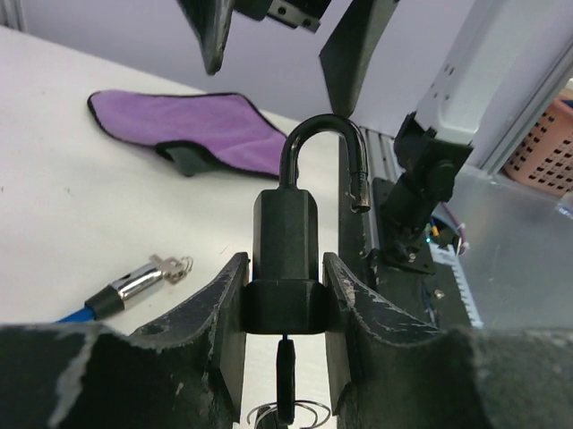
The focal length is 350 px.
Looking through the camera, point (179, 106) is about five hundred seventy-six millimetres away.
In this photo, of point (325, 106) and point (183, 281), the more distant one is point (325, 106).
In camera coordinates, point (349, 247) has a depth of four hundred sixty-three millimetres.
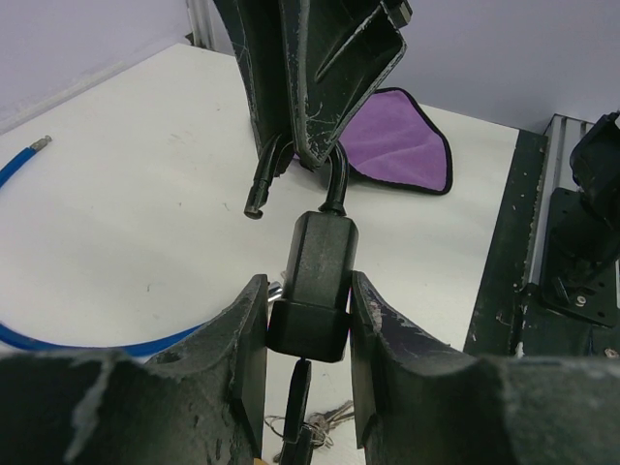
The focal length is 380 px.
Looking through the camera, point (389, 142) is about five hundred forty-eight millimetres away.
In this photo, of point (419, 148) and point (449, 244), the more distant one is point (419, 148).
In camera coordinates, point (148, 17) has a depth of seven hundred twenty-eight millimetres.
